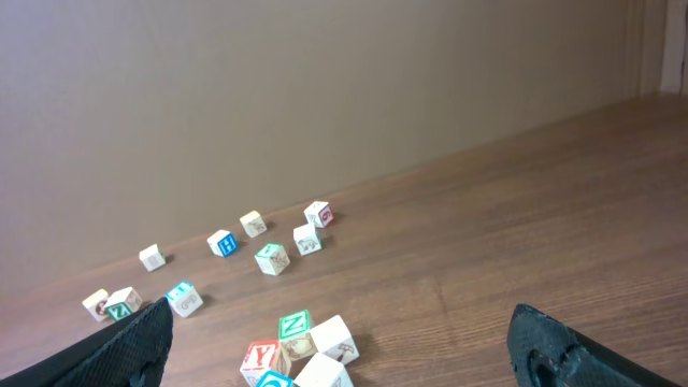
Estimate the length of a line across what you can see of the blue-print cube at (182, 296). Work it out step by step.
True span ≈ 3.9 cm
Edges: (175, 286), (193, 310)
Span in pixels = √((193 - 175)² + (310 - 286)²) = 30 px
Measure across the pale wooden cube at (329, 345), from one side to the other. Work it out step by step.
True span ≈ 3.1 cm
Edges: (318, 351), (351, 335)
Span in pixels = √((351 - 318)² + (351 - 335)²) = 37 px
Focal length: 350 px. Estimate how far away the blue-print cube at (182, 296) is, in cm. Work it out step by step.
Distance from the camera = focal length × true span / span in pixels = 350 × 3.9 / 30 = 45.5 cm
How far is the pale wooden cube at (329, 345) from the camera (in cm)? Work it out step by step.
Distance from the camera = focal length × true span / span in pixels = 350 × 3.1 / 37 = 29.3 cm
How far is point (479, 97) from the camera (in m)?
0.578
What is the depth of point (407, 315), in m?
0.335
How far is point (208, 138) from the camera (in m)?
0.583
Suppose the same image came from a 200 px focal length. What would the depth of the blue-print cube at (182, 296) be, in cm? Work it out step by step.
Distance from the camera = focal length × true span / span in pixels = 200 × 3.9 / 30 = 26.0 cm
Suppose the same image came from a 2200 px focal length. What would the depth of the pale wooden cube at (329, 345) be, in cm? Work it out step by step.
Distance from the camera = focal length × true span / span in pixels = 2200 × 3.1 / 37 = 184.3 cm
